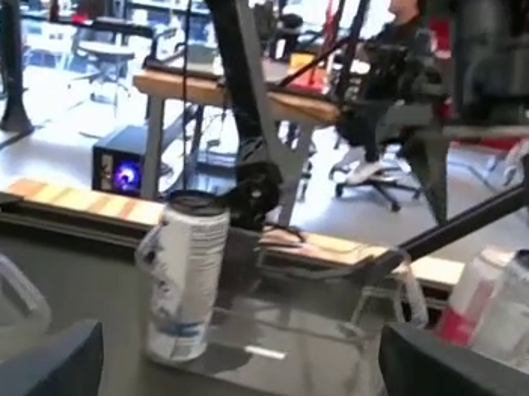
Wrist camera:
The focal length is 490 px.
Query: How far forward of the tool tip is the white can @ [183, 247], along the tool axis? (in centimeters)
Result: approximately 30.3cm
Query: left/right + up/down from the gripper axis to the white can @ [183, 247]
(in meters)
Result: 0.025m left / 0.078m down
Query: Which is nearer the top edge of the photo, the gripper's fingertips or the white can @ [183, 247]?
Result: the white can @ [183, 247]
